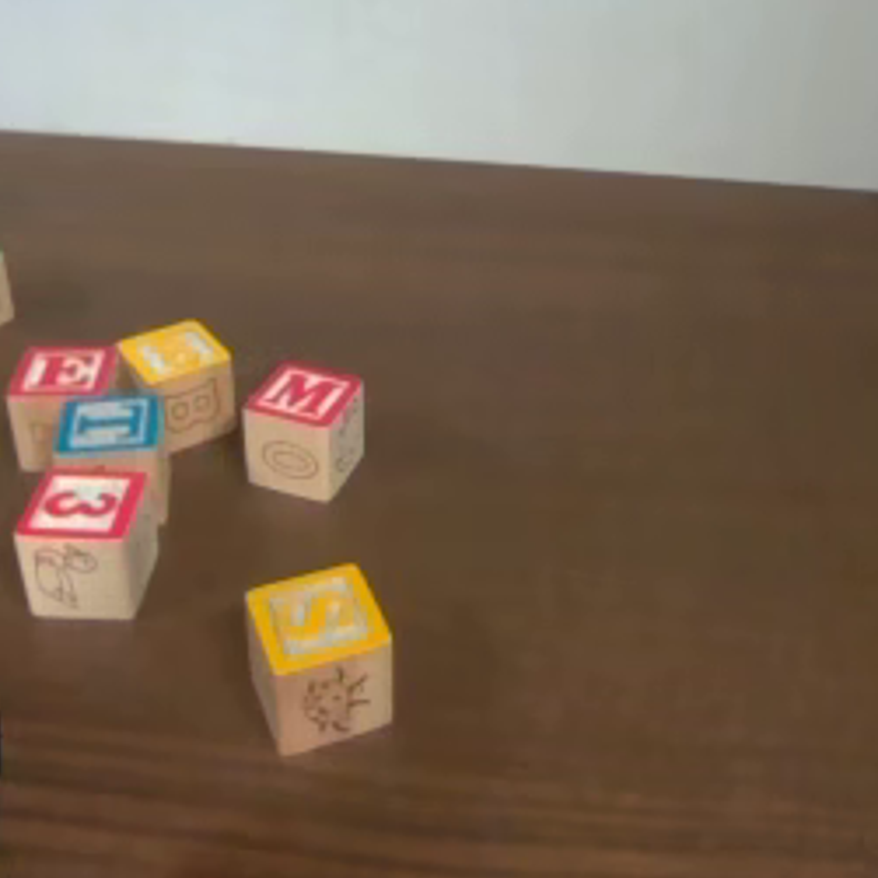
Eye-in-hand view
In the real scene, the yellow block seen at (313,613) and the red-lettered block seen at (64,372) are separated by 14.3 cm, point to point.
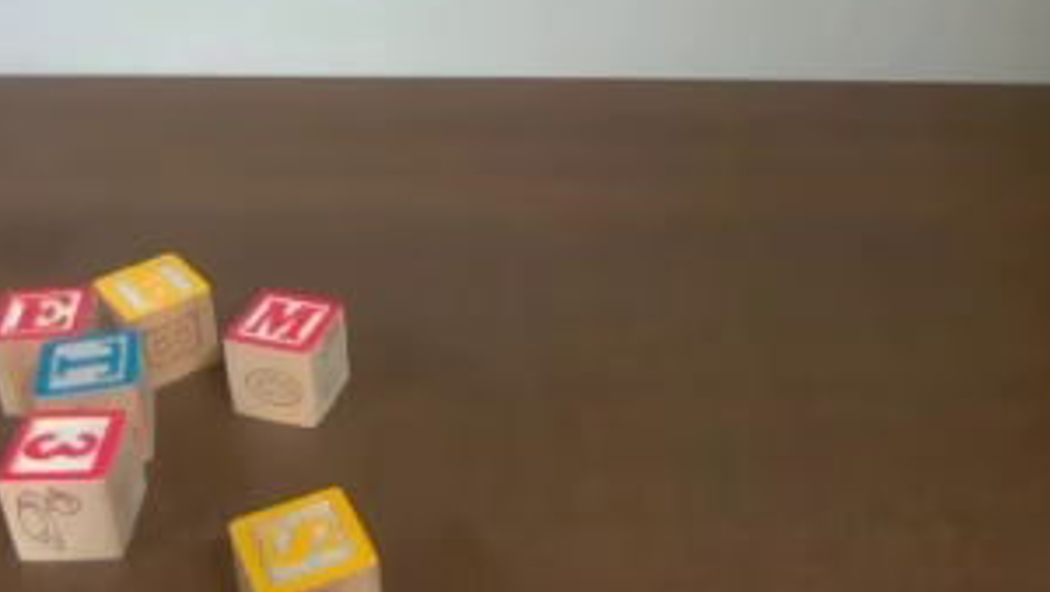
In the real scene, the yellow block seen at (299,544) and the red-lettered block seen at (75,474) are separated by 7.1 cm, point to point.
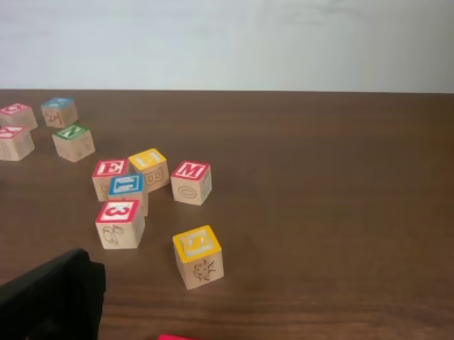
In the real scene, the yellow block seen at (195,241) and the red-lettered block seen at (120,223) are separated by 7.1 cm, point to point.
